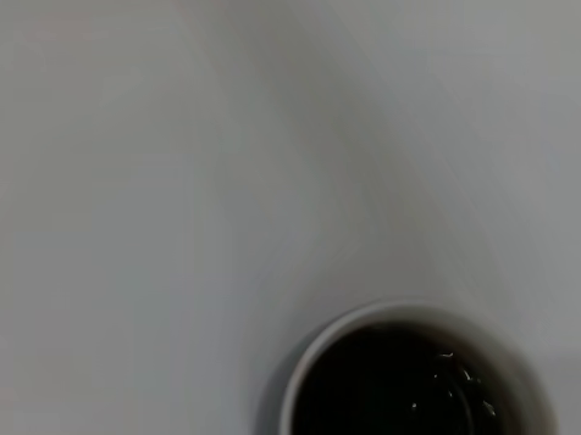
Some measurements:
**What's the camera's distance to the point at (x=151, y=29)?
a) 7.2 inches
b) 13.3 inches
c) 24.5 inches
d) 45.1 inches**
b

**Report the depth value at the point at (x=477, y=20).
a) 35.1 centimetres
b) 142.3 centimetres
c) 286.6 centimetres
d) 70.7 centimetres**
a

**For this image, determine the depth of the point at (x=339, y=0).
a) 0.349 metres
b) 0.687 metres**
a

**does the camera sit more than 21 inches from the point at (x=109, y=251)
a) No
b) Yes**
a

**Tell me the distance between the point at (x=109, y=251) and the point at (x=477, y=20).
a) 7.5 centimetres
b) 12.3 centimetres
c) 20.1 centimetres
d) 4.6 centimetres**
c

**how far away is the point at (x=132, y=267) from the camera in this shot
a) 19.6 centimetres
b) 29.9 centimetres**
b

